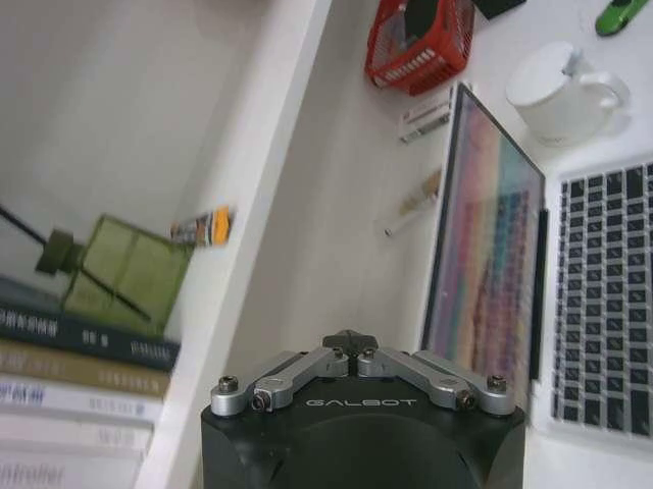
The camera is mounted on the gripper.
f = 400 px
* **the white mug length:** 12 cm
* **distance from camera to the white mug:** 45 cm
